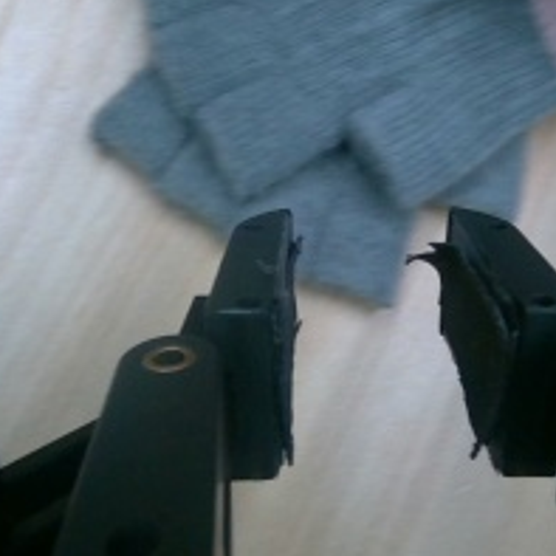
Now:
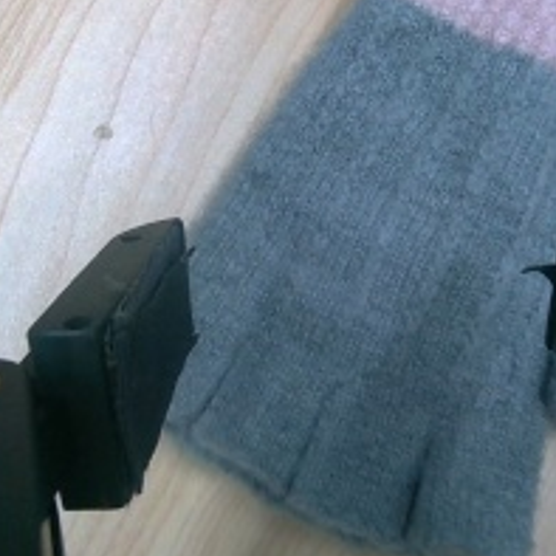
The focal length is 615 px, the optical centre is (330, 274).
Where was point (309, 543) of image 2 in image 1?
hidden
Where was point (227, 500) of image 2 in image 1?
[199, 254]
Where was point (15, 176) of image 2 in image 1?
out of view
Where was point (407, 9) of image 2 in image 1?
out of view
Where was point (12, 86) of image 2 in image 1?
out of view
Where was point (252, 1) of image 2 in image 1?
out of view
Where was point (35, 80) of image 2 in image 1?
out of view
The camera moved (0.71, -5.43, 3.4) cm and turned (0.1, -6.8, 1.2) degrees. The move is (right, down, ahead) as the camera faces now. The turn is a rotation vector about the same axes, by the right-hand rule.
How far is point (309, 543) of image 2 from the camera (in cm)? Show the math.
Same point in image 1: hidden, so can't triangulate
Depth by eye ≈ 13.4 cm
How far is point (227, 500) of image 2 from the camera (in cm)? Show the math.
Same point in image 1: (199, 254)
Lens distortion: small
Without the rotation = (199, 254) rotated by (-0.1, 6.8, -1.2) degrees = (273, 257)
Disparity in y = 257 − 500 = -243 px
Pixels from centre = 257 − 274 = -17 px
Depth = (focal length × move down − pixels from centre × move ahead) ÷ disparity = (615 × (-5.43) − (-17) × 3.4) ÷ (-243) = (-3339.45 − (-57.8)) ÷ (-243) = -3281.65 ÷ (-243) = 13.5 cm
